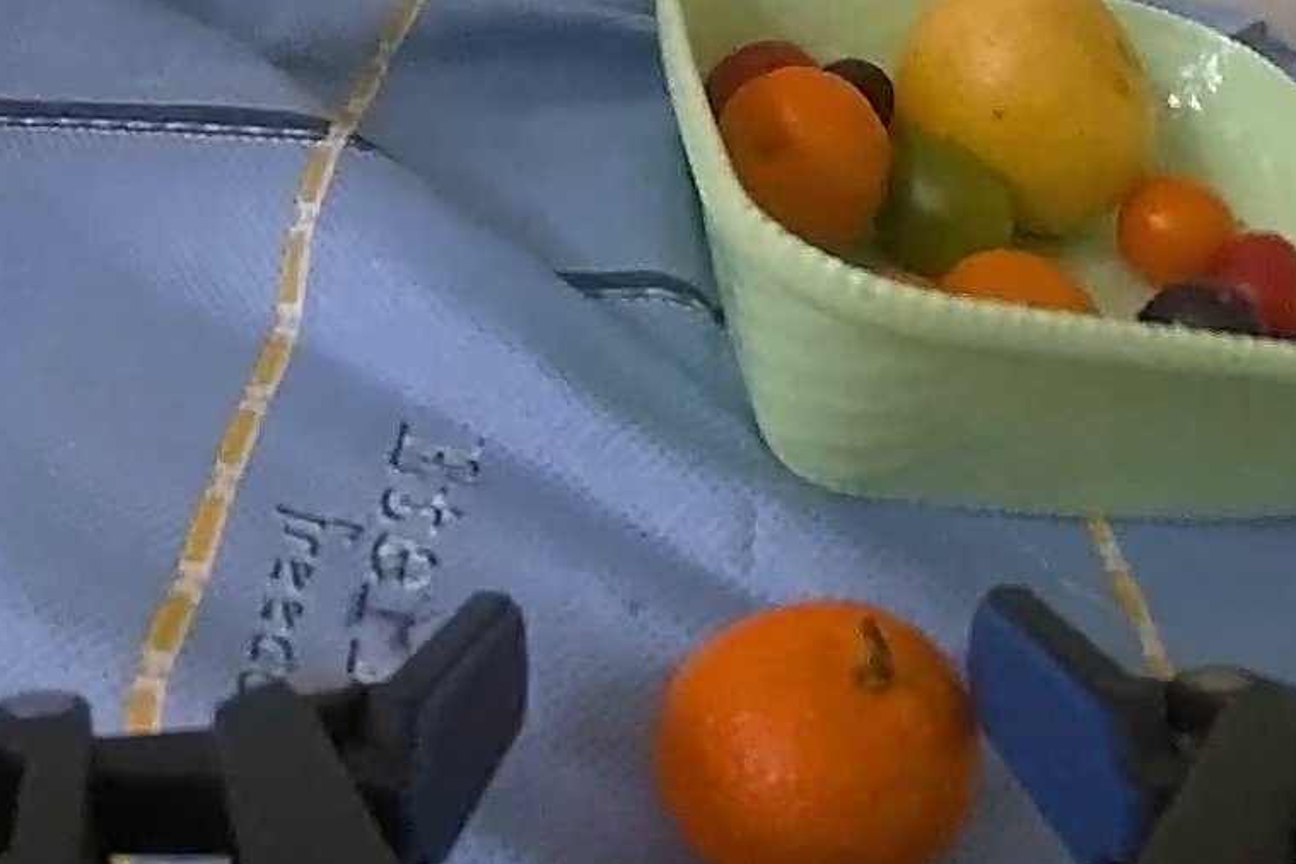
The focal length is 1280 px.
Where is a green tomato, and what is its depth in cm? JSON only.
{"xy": [945, 210], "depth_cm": 27.1}
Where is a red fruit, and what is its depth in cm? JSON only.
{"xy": [1257, 265], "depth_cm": 27.2}
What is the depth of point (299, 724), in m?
0.093
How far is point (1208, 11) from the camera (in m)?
0.358
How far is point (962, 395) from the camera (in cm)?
19.4
